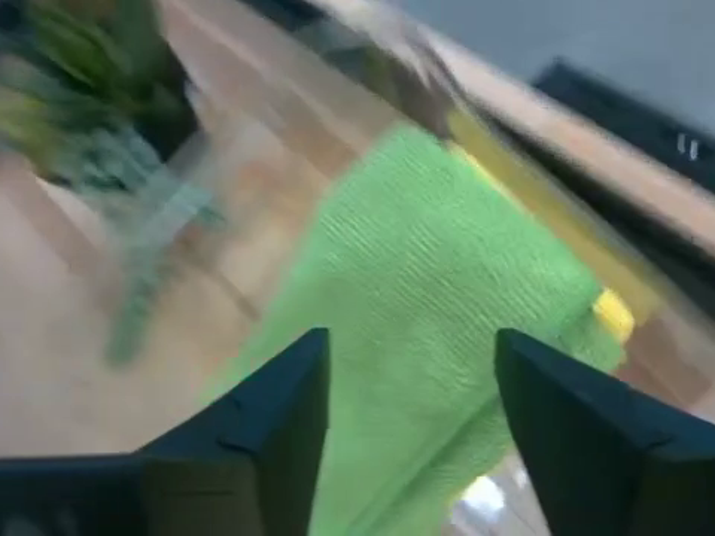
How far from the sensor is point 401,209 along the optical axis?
0.523 feet

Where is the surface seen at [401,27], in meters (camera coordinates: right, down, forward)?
(0.024, -0.132, 0.264)

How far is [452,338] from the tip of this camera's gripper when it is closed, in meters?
0.047

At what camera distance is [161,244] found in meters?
0.301

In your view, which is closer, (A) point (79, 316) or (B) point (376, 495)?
(B) point (376, 495)

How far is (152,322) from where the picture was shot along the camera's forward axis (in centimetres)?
30.2

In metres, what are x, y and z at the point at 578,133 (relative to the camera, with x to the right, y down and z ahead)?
(0.105, -0.064, 0.224)

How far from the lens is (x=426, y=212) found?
0.513ft

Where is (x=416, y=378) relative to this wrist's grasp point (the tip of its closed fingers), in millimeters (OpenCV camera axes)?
(4, 18, 49)

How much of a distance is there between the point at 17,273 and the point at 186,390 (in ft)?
0.553

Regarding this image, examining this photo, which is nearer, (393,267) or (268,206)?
(393,267)

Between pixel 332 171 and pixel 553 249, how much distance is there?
0.155 meters

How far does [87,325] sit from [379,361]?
0.240 m

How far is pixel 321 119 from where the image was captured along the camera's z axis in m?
0.282

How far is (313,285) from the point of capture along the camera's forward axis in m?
0.166

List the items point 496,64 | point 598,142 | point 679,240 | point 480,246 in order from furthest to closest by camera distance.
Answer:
point 496,64
point 598,142
point 679,240
point 480,246

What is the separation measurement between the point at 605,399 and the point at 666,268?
0.161 meters

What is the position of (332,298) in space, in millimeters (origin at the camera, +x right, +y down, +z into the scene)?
(-8, 10, 165)

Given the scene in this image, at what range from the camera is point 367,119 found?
27.1 centimetres

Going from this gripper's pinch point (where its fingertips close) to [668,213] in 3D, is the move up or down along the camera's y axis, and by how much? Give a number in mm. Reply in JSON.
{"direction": "up", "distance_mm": 41}

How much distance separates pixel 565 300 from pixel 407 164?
0.220ft

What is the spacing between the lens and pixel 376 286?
0.162m

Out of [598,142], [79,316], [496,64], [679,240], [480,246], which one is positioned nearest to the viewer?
[480,246]

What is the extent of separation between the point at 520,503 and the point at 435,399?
0.324 feet

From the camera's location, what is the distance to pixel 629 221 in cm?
20.7

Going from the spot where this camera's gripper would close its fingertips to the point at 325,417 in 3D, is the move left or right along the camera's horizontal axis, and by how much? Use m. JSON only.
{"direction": "left", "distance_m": 0.022}

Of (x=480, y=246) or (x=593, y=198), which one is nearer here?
(x=480, y=246)
